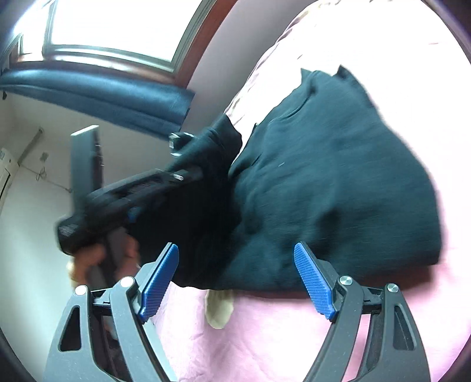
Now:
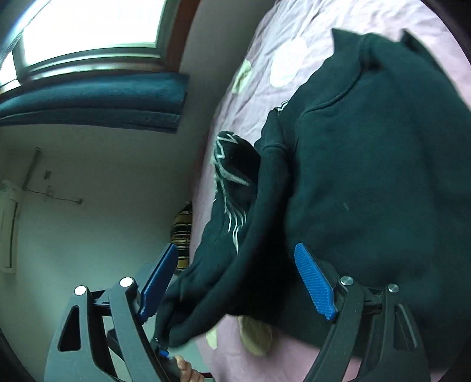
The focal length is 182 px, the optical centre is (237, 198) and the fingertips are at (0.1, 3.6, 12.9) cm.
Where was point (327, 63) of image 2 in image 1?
[294, 91]
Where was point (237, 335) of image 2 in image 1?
[202, 314]
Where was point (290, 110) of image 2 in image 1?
[264, 124]
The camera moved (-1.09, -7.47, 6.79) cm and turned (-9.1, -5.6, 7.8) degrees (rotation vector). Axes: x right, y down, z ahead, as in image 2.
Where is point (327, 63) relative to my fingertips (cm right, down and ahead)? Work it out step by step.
In image 1: (294, 91)
Lens distortion: too large to triangulate
Depth ≈ 12.9 cm
Right of the camera ≈ 9.1 cm
Down from the camera ≈ -13.6 cm
Offset = (right, down, depth) − fingertips = (9.1, -13.6, 12.9) − (0.1, 3.6, 12.9) = (9.0, -17.2, 0.0) cm
Between the fingers? no
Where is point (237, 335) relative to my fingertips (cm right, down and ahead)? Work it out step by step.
In image 1: (202, 314)
Lens distortion: too large to triangulate
Depth ≈ 27.1 cm
Right of the camera ≈ -0.1 cm
Down from the camera ≈ 25.9 cm
Offset = (right, down, depth) − fingertips = (-0.1, 25.9, 27.1) − (0.1, 3.6, 12.9) = (-0.2, 22.3, 14.2) cm
Between the fingers? no
